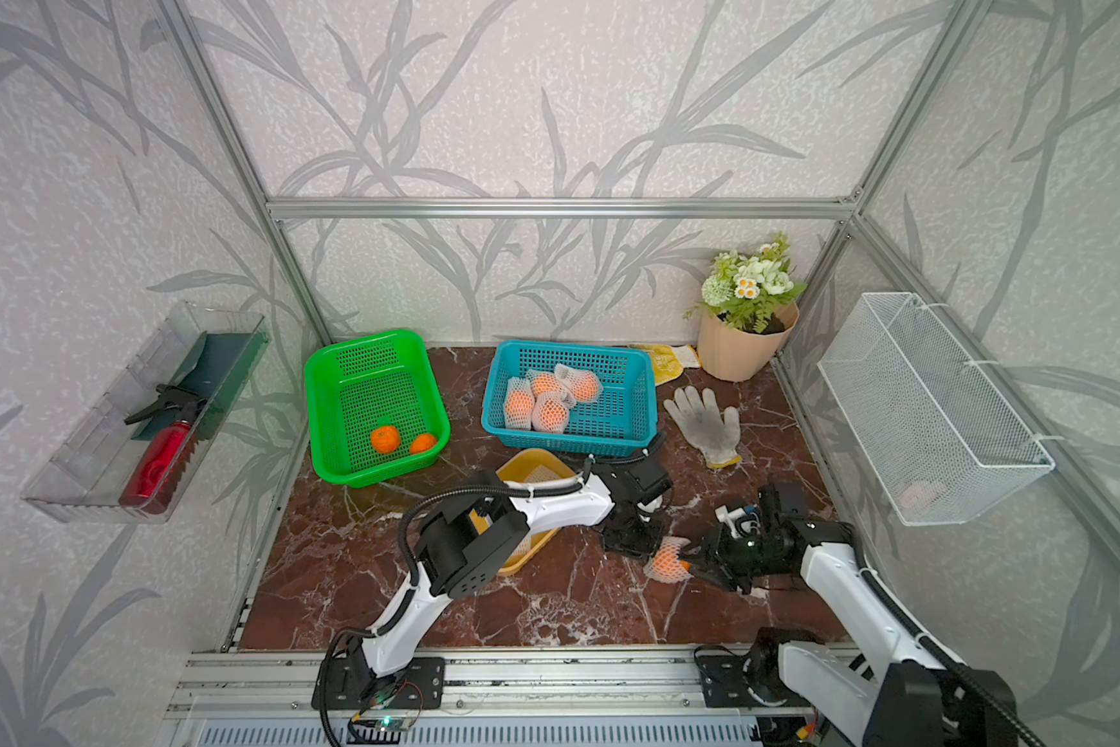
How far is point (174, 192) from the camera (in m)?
0.744
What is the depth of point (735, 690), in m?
0.740
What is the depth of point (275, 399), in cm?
103.8
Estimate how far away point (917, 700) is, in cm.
40.2
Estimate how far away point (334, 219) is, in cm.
99.7
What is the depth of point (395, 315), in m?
1.203
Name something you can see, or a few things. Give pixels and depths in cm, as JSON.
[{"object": "netted orange back middle", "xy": [585, 387], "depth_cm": 105.6}, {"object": "dark green trowel", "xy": [215, 372], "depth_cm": 74.7}, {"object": "aluminium base rail", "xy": [501, 712], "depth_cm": 73.4}, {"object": "green plastic basket", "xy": [345, 382], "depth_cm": 114.2}, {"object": "yellow dotted work glove", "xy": [670, 361], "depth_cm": 118.6}, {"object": "beige ribbed flower pot", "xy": [725, 352], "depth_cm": 108.3}]
